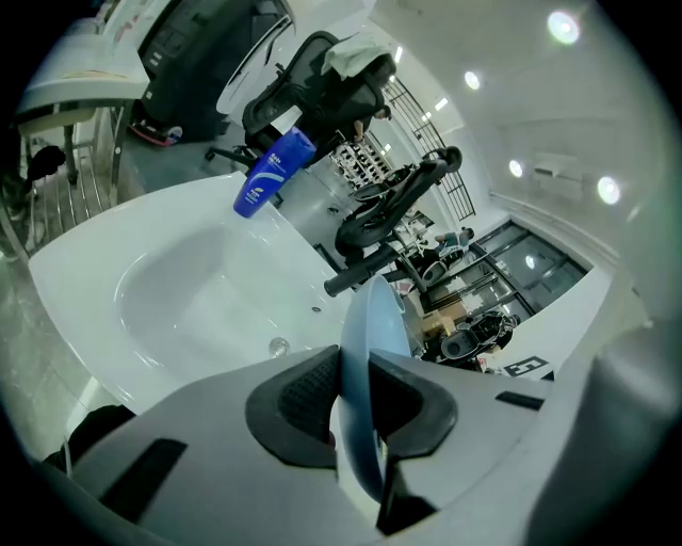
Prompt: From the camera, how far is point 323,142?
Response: Maybe 32.9 in.

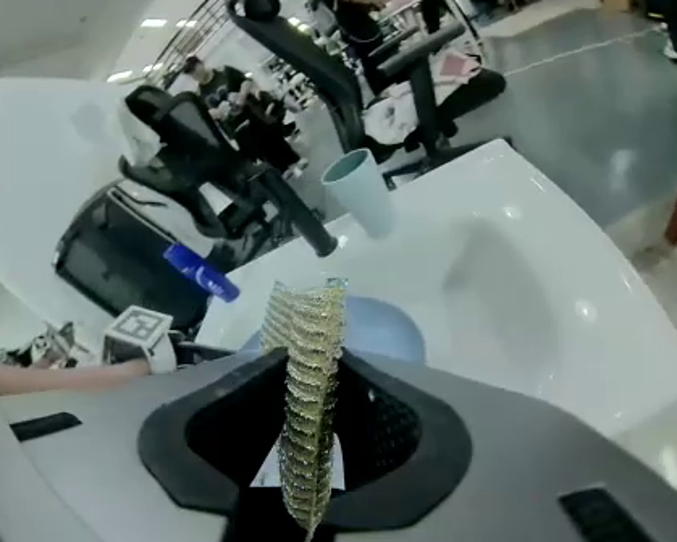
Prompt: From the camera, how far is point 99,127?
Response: Maybe 50.5 in.

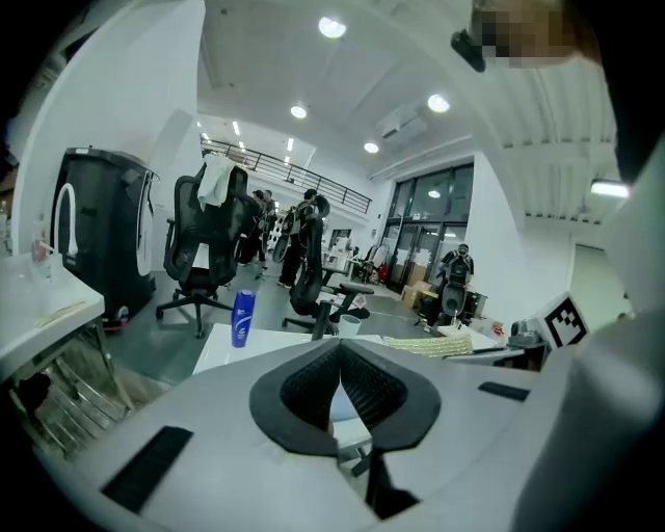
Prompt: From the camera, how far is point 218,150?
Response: Maybe 148.4 in.

